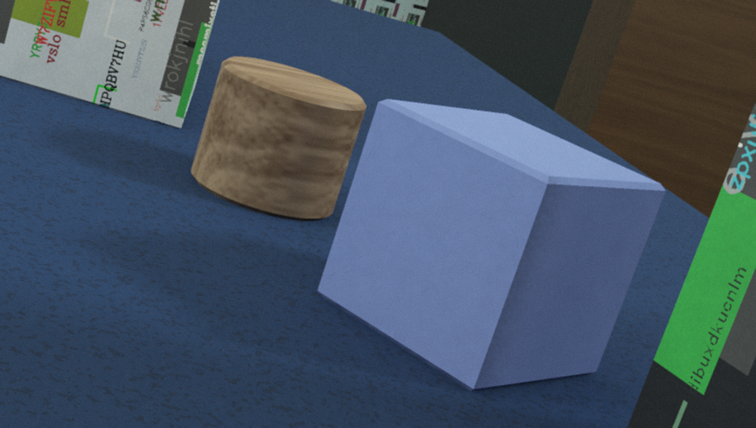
### which is nearer, the cylinder at <277, 139> or the cube at <487, 244>
cube

### Let me know the depth of pixel <555, 142>. Give it in mm. Number only.
320

### Find the distance between pixel <372, 288> and the camera. Give it in mm. Number only.
303

### What depth does the camera see pixel <676, 45> at, in mm? Number only.
2386

### What's farther from the viewpoint: pixel <51, 3> or pixel <332, 265>?
pixel <51, 3>

### If I'm looking through this camera, how far away is pixel <586, 265>, in mm? Number only.
298

### What is the distance between the camera and pixel <456, 313>, in mm? Number only.
288

